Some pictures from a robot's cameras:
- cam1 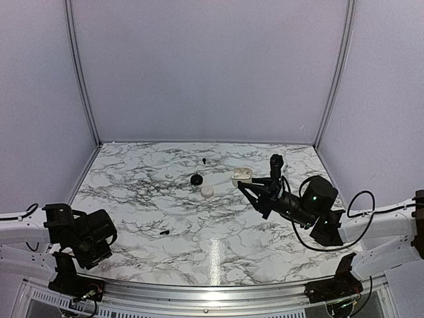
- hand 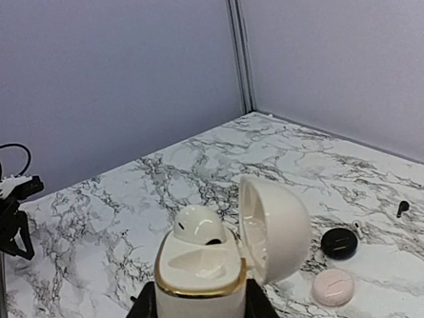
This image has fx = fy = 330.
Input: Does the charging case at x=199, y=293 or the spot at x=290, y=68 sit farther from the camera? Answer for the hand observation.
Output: The spot at x=290, y=68, I'd say.
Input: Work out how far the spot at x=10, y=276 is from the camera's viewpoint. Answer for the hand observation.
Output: Around 437 mm.
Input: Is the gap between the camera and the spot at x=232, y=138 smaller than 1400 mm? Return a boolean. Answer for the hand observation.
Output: True
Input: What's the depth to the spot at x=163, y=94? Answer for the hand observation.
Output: 826 mm.
